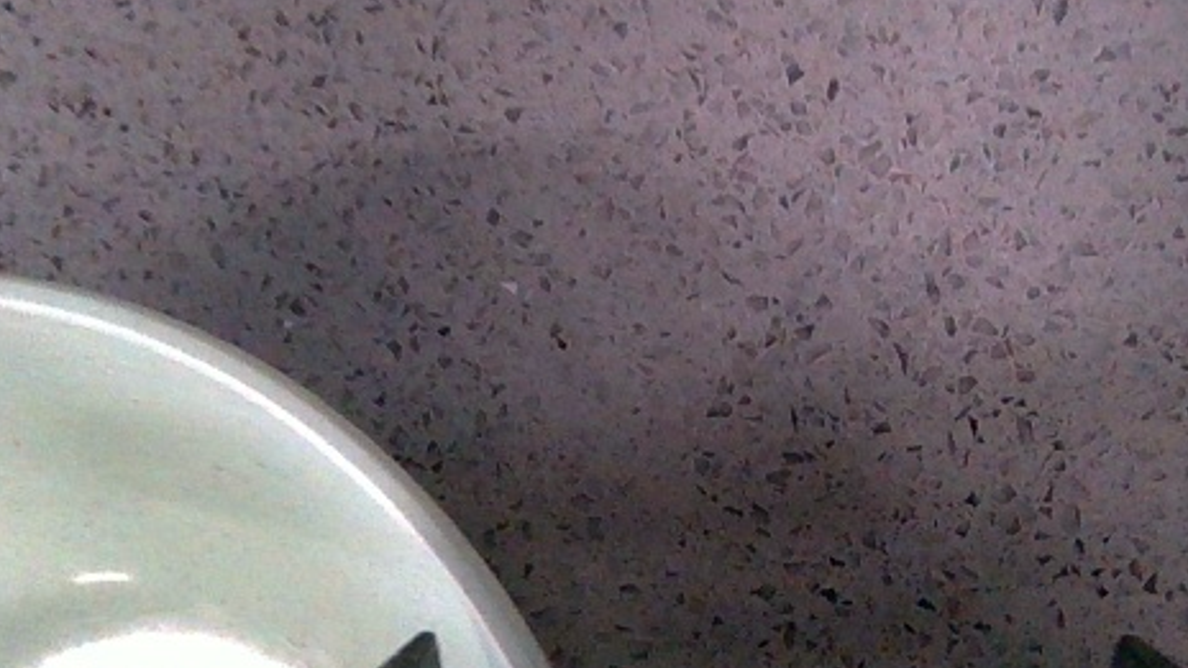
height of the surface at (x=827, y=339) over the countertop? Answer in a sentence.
Its height is 0.0 cm.
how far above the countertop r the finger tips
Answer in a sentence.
The drop is 3.0 cm.
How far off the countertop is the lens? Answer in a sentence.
It's 13.3 cm up.
